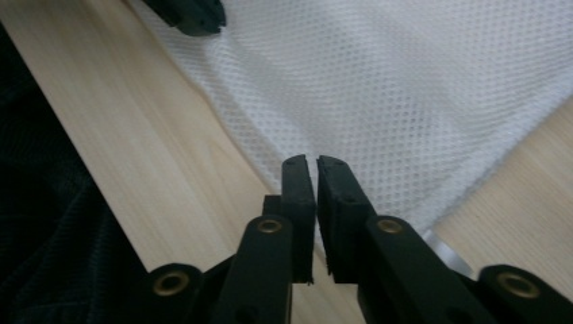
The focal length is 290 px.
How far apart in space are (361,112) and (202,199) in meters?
0.099

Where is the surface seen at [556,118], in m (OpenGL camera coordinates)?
(0.142, 0.023, -0.153)

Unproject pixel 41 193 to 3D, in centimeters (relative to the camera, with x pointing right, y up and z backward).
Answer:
(-16.3, -2.1, -19.4)

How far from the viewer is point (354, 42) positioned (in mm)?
172

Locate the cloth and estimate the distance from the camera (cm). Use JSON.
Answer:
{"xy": [406, 87], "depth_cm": 16.3}

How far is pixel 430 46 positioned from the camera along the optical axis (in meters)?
0.167

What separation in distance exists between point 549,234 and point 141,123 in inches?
8.79

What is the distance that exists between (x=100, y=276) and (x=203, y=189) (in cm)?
8.6

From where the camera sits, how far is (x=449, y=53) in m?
0.165

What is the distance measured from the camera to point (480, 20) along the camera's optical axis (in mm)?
168

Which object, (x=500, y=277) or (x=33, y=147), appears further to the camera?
(x=33, y=147)

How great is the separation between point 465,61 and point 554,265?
0.112m

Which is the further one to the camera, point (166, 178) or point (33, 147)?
point (33, 147)

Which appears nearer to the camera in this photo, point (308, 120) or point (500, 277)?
point (500, 277)

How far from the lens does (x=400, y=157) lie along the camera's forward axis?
0.153 metres

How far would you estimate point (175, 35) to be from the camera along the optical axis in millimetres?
184

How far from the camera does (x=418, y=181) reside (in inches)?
5.89

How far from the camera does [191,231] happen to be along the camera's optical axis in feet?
0.513
